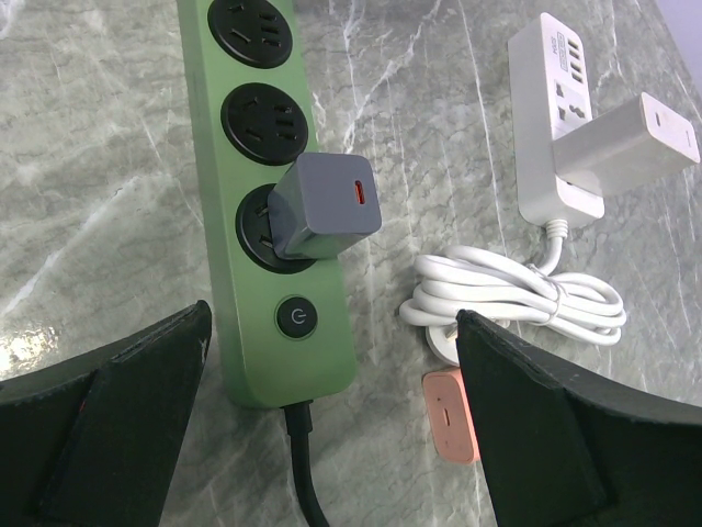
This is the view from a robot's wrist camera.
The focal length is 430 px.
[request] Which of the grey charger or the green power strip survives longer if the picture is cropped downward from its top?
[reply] The green power strip.
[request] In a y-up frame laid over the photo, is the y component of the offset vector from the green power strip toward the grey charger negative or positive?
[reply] Positive.
